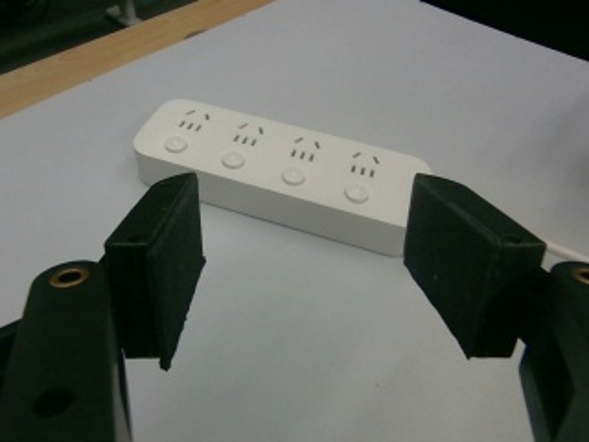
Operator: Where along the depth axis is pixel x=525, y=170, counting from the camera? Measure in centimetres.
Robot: 33.2cm from the camera.
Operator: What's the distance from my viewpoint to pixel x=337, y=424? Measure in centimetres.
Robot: The camera is 20.3cm from pixel x=337, y=424.
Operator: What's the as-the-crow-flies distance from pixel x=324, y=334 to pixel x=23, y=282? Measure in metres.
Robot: ~0.186m
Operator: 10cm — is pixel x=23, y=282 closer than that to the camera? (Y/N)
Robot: N
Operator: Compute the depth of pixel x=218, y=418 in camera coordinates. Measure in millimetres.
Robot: 200mm from the camera.
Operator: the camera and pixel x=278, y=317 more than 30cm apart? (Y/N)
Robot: N
